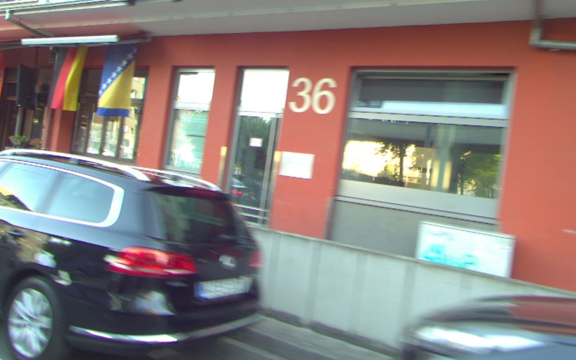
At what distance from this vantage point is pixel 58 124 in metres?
10.9

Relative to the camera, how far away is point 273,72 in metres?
8.19

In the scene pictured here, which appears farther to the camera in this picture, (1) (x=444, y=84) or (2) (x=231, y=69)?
(2) (x=231, y=69)

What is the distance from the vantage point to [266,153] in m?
9.84

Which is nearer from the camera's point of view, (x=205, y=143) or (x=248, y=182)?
(x=205, y=143)

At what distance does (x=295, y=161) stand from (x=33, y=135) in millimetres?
8556

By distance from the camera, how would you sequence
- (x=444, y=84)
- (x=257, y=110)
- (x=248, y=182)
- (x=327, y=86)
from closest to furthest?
(x=444, y=84) → (x=327, y=86) → (x=257, y=110) → (x=248, y=182)

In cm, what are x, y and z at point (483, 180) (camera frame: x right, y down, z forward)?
(272, 1, 642)

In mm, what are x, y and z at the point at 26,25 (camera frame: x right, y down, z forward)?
(-5971, -3397, 10523)

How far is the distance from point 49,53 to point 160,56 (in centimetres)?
402

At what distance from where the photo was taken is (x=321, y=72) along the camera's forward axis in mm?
7612

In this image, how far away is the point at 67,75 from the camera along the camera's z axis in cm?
1035

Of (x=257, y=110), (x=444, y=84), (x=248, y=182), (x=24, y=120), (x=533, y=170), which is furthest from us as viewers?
(x=24, y=120)

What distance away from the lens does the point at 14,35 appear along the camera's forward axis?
445 inches

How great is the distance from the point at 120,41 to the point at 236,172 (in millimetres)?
3656

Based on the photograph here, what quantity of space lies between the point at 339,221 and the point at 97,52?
683cm

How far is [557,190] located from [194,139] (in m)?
6.27

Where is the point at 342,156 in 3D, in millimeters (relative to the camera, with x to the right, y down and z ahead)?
(873, -362, 7462)

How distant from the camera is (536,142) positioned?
601 centimetres

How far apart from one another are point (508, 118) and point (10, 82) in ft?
41.4

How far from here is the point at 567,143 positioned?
5.84m

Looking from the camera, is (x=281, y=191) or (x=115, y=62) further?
(x=115, y=62)

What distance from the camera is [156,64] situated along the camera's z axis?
9.48 metres
